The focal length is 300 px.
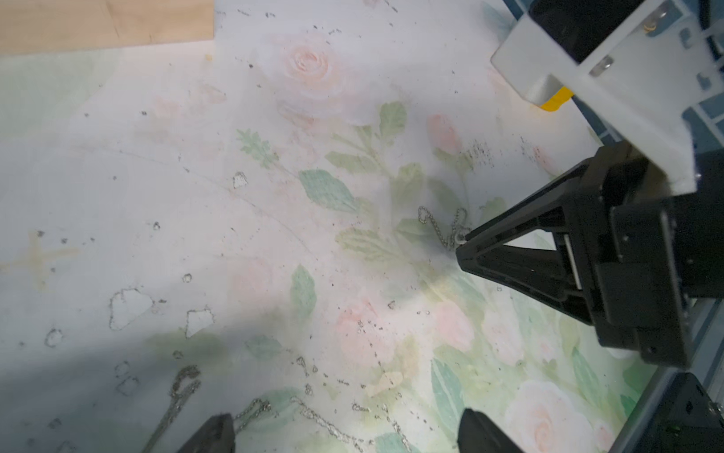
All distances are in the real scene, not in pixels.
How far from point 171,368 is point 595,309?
7.98 inches

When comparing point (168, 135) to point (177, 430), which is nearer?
point (177, 430)

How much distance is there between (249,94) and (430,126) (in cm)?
17.6

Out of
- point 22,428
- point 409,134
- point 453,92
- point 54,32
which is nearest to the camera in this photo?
point 22,428

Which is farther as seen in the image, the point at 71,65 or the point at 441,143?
the point at 441,143

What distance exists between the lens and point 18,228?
14.1 centimetres

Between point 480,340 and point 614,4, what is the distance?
19.8 centimetres

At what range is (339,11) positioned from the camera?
32.8 centimetres

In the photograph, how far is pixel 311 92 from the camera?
0.866ft

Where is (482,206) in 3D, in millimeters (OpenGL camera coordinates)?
(117, 16, -301)

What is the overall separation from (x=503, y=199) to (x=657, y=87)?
20.6cm

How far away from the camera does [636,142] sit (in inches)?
4.72

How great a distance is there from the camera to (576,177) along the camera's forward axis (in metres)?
0.152

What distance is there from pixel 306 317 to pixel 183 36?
217 mm

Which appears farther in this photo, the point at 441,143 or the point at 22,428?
the point at 441,143

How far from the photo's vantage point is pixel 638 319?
0.385 feet

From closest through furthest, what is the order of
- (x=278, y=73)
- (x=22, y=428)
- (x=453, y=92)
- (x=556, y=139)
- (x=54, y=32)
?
(x=22, y=428)
(x=54, y=32)
(x=278, y=73)
(x=453, y=92)
(x=556, y=139)

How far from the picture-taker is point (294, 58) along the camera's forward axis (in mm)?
272

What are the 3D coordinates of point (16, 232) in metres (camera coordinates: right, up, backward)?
(-0.174, -0.002, -0.140)

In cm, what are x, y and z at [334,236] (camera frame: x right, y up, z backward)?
(-2.1, -0.8, -21.6)

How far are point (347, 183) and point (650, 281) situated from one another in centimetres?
18.0

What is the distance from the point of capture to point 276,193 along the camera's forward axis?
0.210 meters

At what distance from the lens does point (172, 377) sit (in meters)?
0.143
